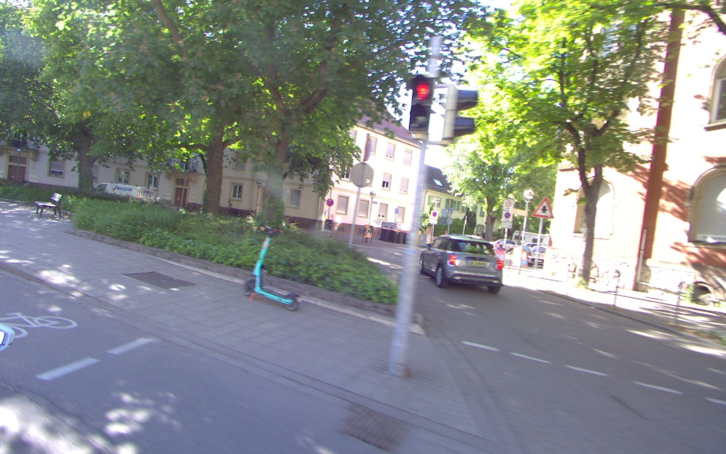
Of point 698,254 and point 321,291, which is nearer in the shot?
point 321,291

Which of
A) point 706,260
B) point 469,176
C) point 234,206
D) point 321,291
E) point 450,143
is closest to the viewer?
point 450,143

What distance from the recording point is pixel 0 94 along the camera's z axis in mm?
16514

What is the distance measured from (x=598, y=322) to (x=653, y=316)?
2.76 metres

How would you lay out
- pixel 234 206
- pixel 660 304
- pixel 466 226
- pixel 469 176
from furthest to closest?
pixel 466 226
pixel 469 176
pixel 234 206
pixel 660 304

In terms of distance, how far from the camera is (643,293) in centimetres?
1447

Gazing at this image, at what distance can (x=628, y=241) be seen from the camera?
15368 mm

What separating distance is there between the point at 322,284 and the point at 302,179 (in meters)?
22.3

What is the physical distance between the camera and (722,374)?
17.6 feet

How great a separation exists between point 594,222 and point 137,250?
1467 cm

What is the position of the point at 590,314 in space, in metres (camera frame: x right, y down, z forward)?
(5.43, 1.80, 8.97)

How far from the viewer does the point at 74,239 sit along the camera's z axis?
9.47 meters

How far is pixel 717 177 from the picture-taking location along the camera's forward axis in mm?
13043

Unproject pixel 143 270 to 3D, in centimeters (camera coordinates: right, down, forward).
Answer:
(-438, 63, 737)

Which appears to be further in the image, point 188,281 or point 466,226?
point 466,226

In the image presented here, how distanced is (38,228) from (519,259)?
17.3 m

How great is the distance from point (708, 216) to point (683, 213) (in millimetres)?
687

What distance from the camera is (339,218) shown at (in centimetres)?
3493

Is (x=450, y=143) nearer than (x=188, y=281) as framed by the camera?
Yes

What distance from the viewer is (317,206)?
34.0 meters

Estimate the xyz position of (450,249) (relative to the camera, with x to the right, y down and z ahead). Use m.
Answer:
(2.35, 0.32, 10.23)

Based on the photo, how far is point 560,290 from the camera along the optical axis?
41.3ft

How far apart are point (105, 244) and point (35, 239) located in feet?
4.72
